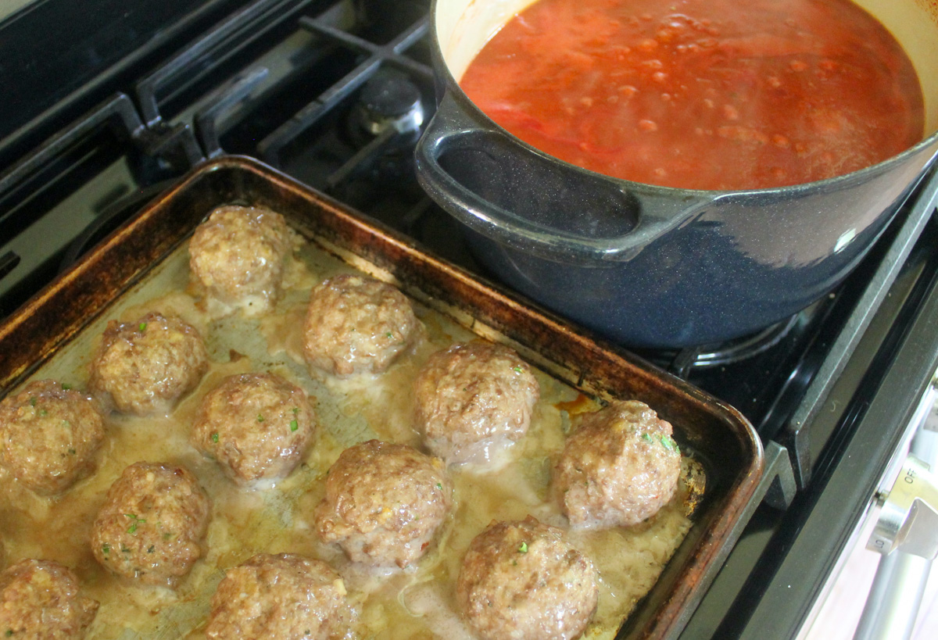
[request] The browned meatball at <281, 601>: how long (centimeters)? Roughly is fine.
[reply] At its longest, the browned meatball at <281, 601> measures roughly 6 centimeters.
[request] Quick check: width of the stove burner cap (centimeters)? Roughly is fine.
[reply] Edge to edge, the stove burner cap spans 4 centimeters.
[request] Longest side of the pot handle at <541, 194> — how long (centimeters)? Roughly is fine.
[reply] Based on the photo, the length of the pot handle at <541, 194> is estimated at 13 centimeters.
